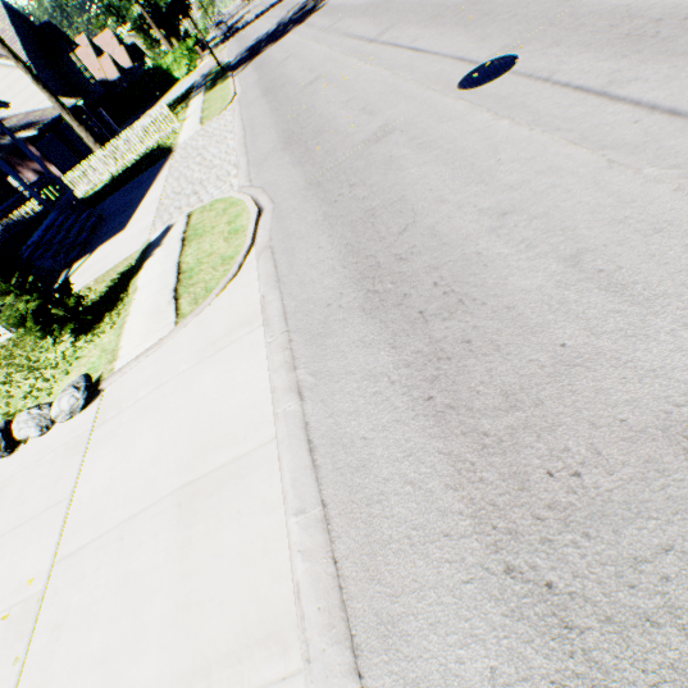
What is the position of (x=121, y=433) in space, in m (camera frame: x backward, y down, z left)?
(-5.98, 1.32, 3.23)

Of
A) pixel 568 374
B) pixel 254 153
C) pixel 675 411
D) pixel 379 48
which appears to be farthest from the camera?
pixel 379 48

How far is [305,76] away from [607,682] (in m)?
18.5

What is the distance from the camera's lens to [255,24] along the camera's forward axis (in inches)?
1809

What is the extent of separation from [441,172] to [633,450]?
503 centimetres

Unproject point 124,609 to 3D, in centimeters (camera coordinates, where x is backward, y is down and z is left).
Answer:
(-383, 254, 209)

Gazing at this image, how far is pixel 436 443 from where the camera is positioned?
11.2 ft

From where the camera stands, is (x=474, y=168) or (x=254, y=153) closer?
(x=474, y=168)

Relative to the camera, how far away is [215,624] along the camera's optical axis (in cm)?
326

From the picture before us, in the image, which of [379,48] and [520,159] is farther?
[379,48]

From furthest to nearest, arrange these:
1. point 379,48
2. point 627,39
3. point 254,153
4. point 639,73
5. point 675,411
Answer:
point 379,48, point 254,153, point 627,39, point 639,73, point 675,411

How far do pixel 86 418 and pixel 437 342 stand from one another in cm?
601

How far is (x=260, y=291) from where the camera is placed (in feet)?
22.1

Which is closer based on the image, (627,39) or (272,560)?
(272,560)

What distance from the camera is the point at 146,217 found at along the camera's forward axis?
14.0 meters

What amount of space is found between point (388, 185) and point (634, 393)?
17.2ft

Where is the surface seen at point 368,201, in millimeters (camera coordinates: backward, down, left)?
(-6966, -2337, -415)

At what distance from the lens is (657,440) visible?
2656 mm

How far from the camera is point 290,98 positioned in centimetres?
1497

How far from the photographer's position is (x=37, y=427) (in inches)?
280

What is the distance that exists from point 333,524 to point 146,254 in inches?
386

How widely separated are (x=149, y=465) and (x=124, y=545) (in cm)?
97

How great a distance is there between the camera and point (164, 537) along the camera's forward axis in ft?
13.7
